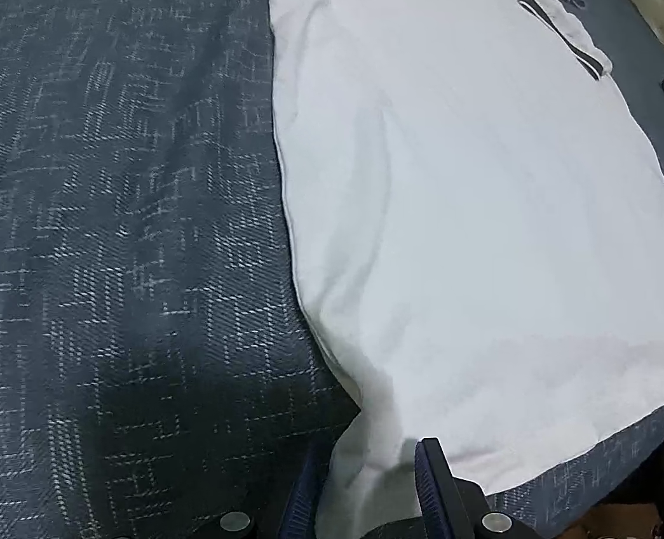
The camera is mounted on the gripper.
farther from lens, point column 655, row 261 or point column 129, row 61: point column 655, row 261
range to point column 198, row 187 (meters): 0.143
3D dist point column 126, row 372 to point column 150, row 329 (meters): 0.016
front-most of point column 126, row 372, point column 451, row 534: point column 451, row 534
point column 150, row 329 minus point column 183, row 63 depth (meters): -0.040
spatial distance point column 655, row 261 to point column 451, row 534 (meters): 0.330
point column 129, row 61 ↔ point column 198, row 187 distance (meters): 0.083
